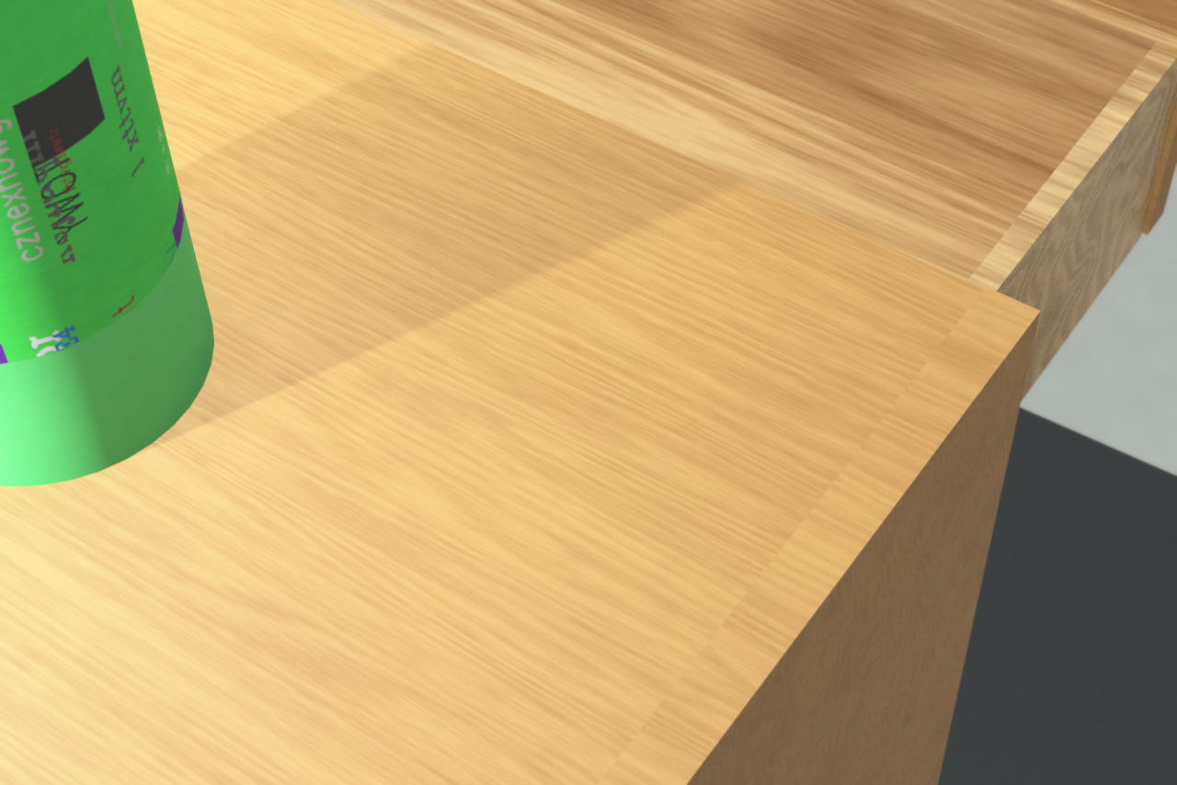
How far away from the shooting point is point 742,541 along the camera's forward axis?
0.417 m

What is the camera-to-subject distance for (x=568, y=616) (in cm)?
40.5

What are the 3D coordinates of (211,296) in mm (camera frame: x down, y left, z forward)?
(-23, 91, 469)

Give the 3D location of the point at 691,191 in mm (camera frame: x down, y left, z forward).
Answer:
(-50, -26, 488)

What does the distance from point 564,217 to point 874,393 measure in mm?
93

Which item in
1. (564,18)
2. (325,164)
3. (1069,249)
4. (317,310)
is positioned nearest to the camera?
(317,310)

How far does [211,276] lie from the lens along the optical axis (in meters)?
0.473

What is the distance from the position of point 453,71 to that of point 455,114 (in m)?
0.018

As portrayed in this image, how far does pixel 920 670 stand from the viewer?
1.713 ft

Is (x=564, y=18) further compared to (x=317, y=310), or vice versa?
(x=564, y=18)

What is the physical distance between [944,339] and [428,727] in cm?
15.3

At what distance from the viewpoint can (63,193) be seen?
379 millimetres

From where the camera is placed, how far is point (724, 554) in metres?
0.415

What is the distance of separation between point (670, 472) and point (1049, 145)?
25.5cm

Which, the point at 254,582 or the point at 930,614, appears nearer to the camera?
the point at 254,582

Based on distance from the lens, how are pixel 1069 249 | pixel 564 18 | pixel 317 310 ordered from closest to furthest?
pixel 317 310 < pixel 1069 249 < pixel 564 18

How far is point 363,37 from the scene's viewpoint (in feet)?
1.744

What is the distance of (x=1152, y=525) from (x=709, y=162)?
1.510 feet

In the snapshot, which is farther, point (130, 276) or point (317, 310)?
point (317, 310)

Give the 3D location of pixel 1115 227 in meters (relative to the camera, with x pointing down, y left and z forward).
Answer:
(-0.051, -0.162, 0.601)

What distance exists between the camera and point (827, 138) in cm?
67.1

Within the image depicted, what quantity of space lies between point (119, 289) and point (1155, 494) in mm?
746

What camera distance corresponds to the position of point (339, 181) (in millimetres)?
494
